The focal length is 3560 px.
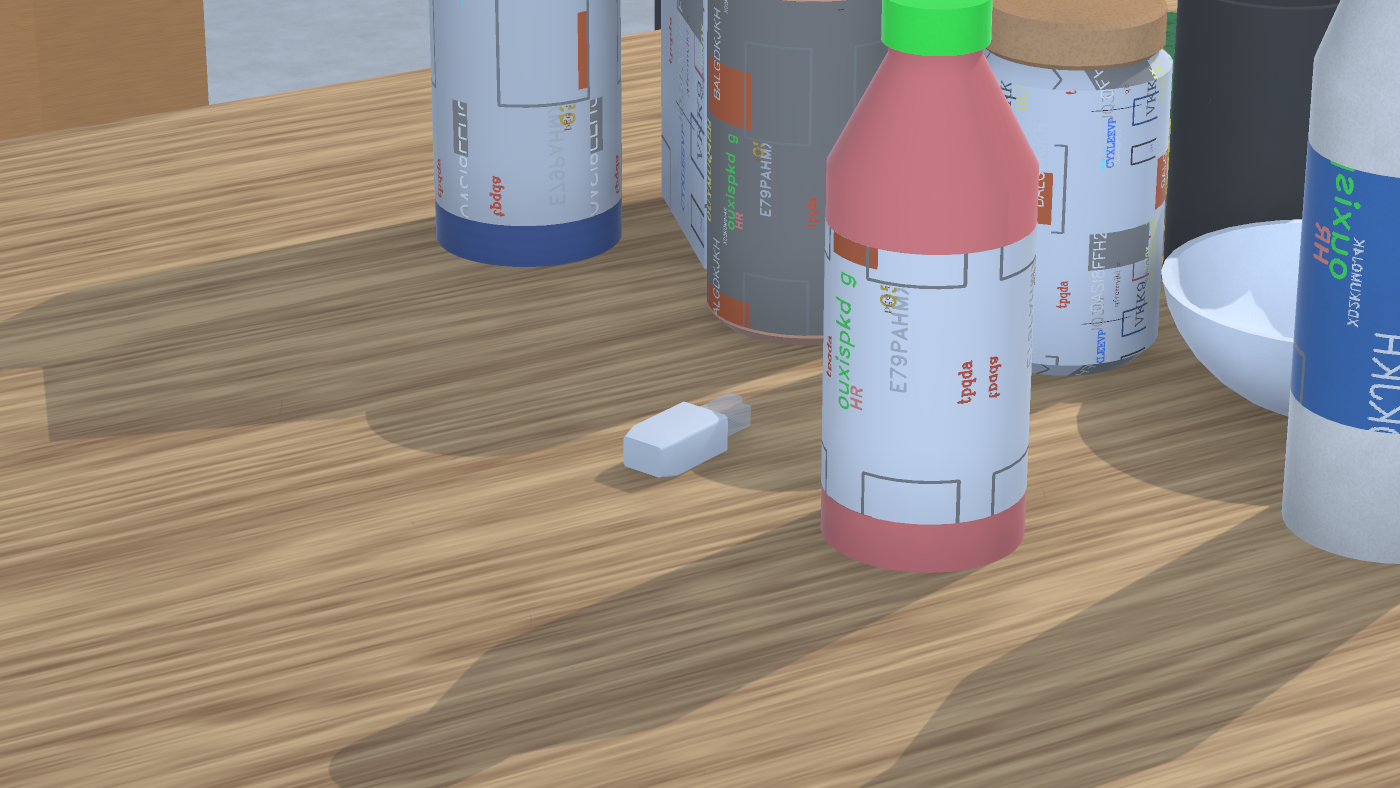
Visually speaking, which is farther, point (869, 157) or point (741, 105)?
point (741, 105)

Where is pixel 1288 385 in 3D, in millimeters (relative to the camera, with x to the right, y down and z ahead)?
(177, -3, 1072)

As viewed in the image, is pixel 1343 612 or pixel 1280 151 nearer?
pixel 1343 612

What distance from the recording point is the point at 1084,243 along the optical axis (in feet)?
3.643

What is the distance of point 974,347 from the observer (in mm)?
978

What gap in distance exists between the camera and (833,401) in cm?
100.0

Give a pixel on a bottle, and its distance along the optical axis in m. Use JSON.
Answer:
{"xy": [929, 303], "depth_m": 0.970}

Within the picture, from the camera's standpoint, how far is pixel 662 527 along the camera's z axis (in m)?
1.030

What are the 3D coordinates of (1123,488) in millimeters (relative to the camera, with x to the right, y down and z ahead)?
(125, 28, 1055)

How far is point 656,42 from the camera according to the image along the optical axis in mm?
1459

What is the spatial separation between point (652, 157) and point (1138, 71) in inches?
10.85

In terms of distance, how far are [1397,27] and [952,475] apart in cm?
17.2

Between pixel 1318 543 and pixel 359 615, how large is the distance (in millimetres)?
273

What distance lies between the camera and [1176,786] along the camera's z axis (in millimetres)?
890

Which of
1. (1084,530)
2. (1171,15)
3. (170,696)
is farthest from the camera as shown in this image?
(1171,15)

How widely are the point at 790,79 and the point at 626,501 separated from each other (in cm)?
15.7

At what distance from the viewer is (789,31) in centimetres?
111.3

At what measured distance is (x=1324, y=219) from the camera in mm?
985
